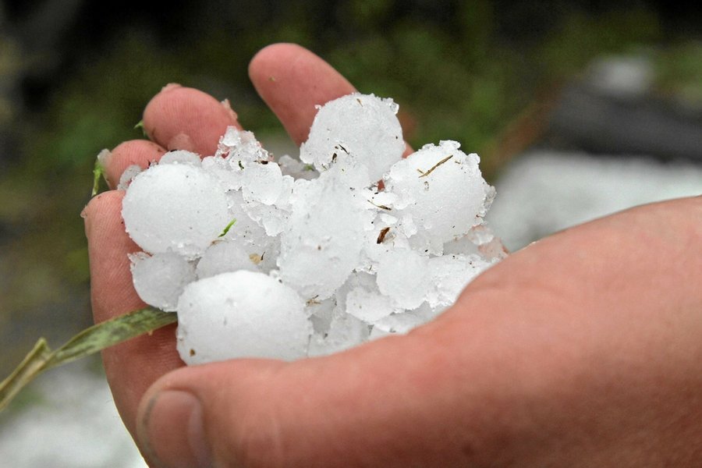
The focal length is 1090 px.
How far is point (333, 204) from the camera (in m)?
0.255
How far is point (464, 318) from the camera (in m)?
0.210
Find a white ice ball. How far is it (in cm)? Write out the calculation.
Position in the image: (241, 319)
Edge pixels: (179, 319), (310, 322)
Size in pixels = √((310 - 179)² + (322 - 319)²) = 131 px
Physical size ≈ 2.8 cm
Distance = focal length × physical size / size in pixels = 1090 × 2.8 / 131 = 23.3 cm
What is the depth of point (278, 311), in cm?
23.5
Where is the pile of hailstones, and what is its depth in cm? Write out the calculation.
Position in the image: (307, 237)
Edge pixels: (132, 262), (488, 206)
Size in pixels = √((488 - 132)² + (262 - 206)²) = 360 px
Physical size ≈ 8.7 cm
Distance = focal length × physical size / size in pixels = 1090 × 8.7 / 360 = 26.3 cm
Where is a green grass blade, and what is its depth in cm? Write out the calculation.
Position in the image: (111, 334)
Edge pixels: (47, 363), (171, 312)
Size in pixels = √((171 - 47)² + (363 - 312)²) = 134 px
Physical size ≈ 3.0 cm
Distance = focal length × physical size / size in pixels = 1090 × 3.0 / 134 = 24.4 cm
